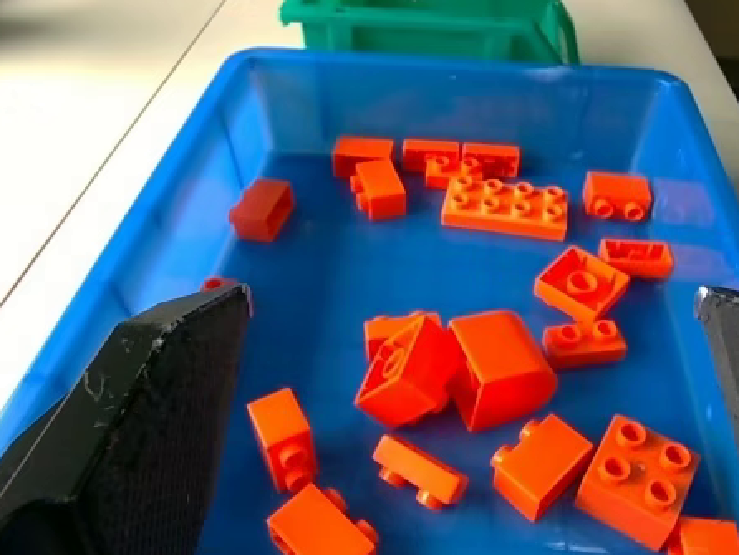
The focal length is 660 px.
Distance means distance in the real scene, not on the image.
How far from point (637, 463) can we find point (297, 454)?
0.106 meters

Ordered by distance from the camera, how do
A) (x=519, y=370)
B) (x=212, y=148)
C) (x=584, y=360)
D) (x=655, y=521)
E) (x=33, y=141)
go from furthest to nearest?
(x=33, y=141) → (x=212, y=148) → (x=584, y=360) → (x=519, y=370) → (x=655, y=521)

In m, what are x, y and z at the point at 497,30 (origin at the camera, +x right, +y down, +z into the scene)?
(0.065, -0.125, 0.324)

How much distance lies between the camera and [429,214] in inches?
12.51

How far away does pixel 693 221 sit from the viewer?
0.258m

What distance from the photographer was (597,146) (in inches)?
13.33

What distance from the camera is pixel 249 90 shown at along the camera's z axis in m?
0.335

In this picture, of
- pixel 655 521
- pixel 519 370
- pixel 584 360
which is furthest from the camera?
pixel 584 360

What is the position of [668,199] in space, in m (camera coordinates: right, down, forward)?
(0.136, -0.035, 0.287)

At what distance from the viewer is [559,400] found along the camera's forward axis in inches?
9.45

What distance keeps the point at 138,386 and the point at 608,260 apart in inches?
9.64

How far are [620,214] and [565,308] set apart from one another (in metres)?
0.077

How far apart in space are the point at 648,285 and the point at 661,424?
7.1cm

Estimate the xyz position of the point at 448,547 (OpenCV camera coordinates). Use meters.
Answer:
(0.025, 0.084, 0.204)

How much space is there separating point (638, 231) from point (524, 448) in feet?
0.468

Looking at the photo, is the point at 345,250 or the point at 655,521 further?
the point at 345,250

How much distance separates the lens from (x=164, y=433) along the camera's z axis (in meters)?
0.070

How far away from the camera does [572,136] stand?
338 millimetres

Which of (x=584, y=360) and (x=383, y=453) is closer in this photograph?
(x=383, y=453)

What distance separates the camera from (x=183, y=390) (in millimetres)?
74

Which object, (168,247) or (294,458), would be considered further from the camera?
(168,247)

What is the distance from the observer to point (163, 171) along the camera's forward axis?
0.261 meters

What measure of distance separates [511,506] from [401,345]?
66 millimetres
